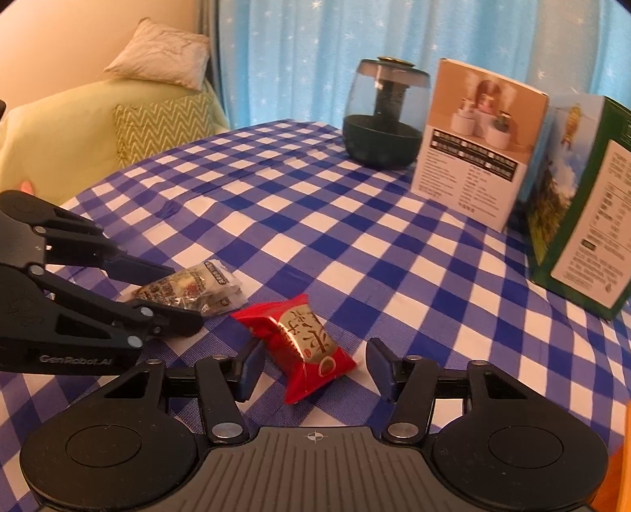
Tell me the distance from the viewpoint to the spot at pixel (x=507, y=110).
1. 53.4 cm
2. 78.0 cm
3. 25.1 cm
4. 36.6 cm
3
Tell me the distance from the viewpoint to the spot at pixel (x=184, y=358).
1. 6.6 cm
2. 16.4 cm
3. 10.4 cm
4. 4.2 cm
2
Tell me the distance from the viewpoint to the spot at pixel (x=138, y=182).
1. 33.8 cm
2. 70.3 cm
1
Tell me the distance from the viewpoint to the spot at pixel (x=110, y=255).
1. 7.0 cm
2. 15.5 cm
2
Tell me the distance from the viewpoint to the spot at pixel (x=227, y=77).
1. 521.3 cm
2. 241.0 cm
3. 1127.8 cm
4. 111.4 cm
4
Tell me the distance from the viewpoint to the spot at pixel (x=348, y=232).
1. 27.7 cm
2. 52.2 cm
1
